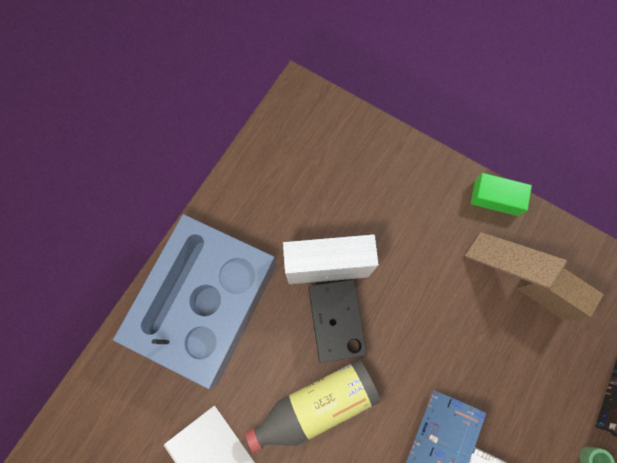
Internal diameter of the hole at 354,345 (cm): 2
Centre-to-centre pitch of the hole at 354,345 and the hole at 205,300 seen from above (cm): 23
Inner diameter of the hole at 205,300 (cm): 5
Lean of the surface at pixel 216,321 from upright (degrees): 90
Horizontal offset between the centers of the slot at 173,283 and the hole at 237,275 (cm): 9
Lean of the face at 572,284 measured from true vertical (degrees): 90
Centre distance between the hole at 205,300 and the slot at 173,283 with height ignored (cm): 5
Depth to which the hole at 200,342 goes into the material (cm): 2
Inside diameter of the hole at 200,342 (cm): 5
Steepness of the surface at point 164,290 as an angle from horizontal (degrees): 89
